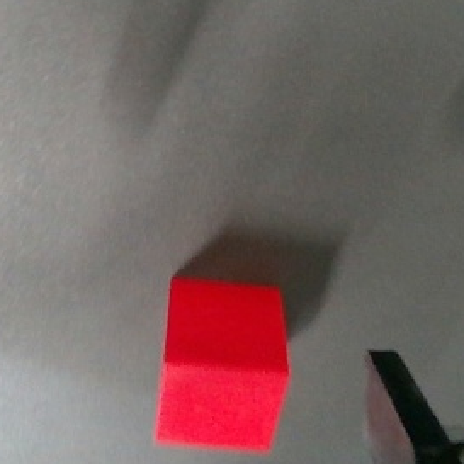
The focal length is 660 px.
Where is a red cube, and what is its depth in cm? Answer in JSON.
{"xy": [228, 384], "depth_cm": 18.1}
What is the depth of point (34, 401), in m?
0.239
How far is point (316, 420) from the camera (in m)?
0.240
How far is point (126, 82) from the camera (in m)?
0.174
